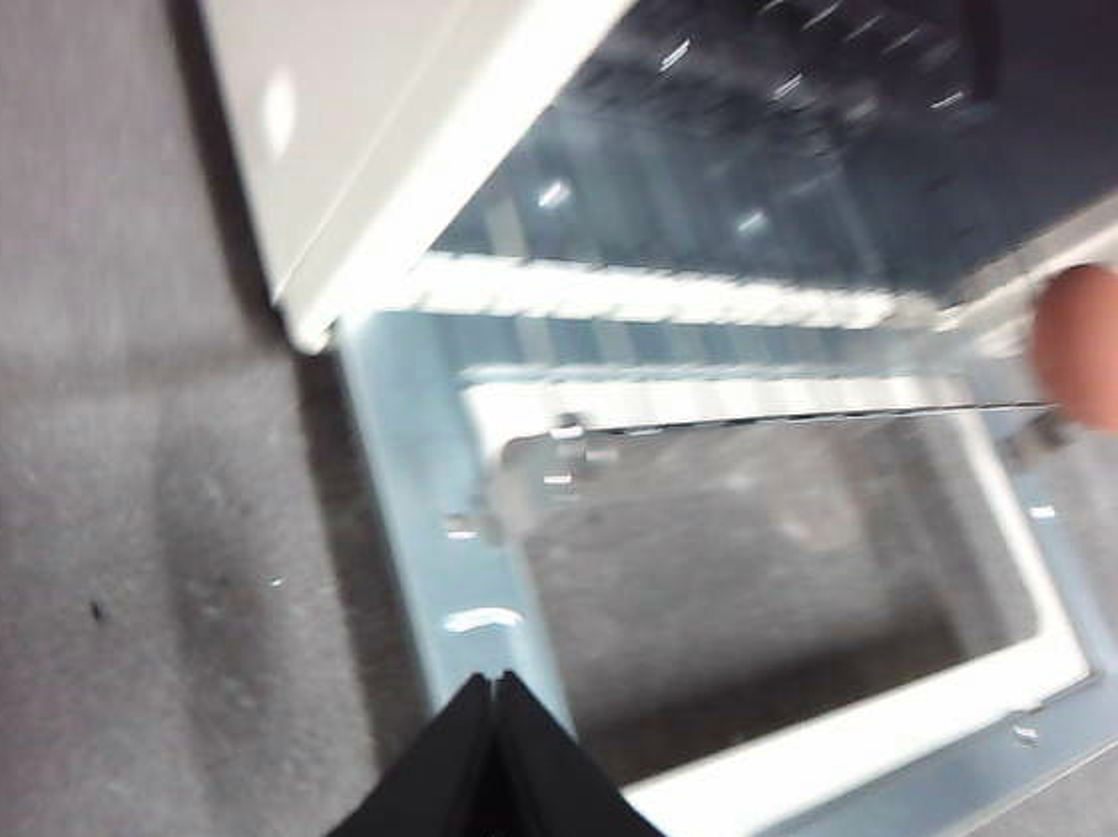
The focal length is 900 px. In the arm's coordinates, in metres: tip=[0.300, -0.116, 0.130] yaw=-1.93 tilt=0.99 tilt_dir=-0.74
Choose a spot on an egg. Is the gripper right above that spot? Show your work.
Egg: pixel (1075, 313)
Spot straight below the gripper: (273, 825)
Error right in the picture ≈ 0.221 m
Error up in the picture ≈ 0.162 m
Picture right, in the arm's axes = (cos(yaw), sin(yaw)) = (cos(-1.93), sin(-1.93)) = (-0.352, -0.936)
Picture up, in the arm's axes = (-sin(yaw), cos(yaw)) = (0.936, -0.352)
Move = error right * picture right + error up * picture up = 0.221 * (-0.352, -0.936) + 0.162 * (0.936, -0.352) = (0.074, -0.264) m
Target = tip + move = (0.300, -0.116) + (0.074, -0.264) = (0.374, -0.380) m
Distance to move = sqrt(0.074^2 + (-0.264)^2) = 0.274 m
Lined up (within 0.02 m)? 0.274 >= 0.02, so no
